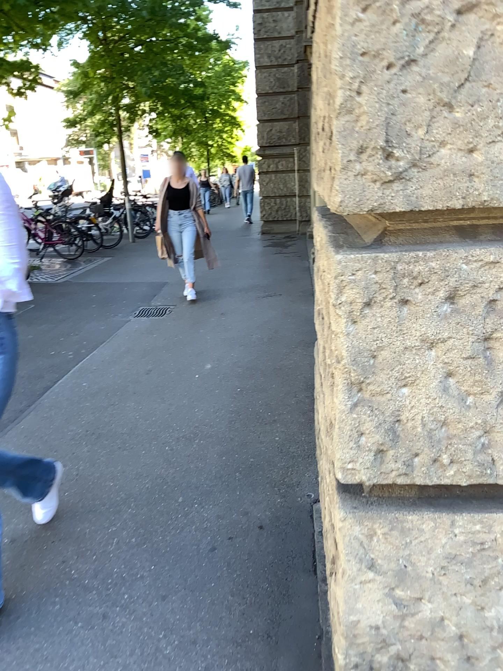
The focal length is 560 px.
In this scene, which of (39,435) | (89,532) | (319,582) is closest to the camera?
(319,582)

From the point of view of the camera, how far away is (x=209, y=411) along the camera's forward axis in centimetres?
340

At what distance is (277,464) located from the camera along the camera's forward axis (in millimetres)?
2740

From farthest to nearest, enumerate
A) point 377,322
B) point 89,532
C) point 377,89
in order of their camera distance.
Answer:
point 89,532, point 377,322, point 377,89

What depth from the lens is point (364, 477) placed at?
1.06 metres

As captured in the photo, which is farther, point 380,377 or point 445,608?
point 445,608

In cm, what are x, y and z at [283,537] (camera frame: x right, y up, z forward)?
(12, -80, 221)

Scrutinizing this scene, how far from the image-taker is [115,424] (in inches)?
129

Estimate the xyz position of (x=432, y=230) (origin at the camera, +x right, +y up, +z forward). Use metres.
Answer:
(0.32, 0.18, 1.01)

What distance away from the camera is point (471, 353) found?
0.98m

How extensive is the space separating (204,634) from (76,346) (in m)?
3.50

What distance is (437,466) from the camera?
1035 millimetres

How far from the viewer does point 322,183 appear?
1230 mm

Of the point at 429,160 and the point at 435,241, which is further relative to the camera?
the point at 435,241

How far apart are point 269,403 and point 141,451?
878mm

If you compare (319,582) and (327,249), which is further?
(319,582)

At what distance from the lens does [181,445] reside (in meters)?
2.98

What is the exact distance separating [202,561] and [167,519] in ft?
1.03

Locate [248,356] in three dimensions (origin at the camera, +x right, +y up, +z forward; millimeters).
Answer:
(-28, -178, 4363)

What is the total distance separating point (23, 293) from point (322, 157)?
973 mm

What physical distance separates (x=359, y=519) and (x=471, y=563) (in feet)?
0.78

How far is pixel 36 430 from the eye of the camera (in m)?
3.25

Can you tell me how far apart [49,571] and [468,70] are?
80.9 inches
